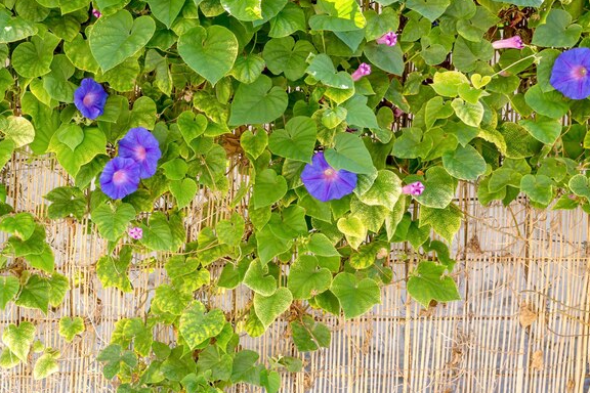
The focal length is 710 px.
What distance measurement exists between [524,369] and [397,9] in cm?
83

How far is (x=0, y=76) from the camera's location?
1.28 m

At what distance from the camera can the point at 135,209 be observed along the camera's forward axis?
4.47 feet

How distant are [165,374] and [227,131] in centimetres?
54

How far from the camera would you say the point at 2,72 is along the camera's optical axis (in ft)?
4.19

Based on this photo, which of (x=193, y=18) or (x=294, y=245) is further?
(x=294, y=245)

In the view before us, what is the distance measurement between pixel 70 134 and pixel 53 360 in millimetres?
521

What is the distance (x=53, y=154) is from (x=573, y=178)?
100 centimetres

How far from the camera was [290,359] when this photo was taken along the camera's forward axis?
148 cm

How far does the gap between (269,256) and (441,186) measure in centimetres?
34

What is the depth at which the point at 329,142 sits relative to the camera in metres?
1.23

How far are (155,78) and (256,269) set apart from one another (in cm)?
41

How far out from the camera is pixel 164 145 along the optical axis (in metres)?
1.32

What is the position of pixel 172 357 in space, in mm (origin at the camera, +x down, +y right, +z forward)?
(335, -254, 1470)

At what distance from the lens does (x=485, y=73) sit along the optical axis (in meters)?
1.29

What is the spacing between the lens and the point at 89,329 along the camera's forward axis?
1506mm

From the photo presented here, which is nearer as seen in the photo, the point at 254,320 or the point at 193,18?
the point at 193,18

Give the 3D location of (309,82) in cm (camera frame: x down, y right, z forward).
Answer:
(-20, 3, 123)

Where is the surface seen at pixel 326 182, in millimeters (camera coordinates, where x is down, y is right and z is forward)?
(-25, 55, 1256)

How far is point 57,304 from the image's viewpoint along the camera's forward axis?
146 centimetres
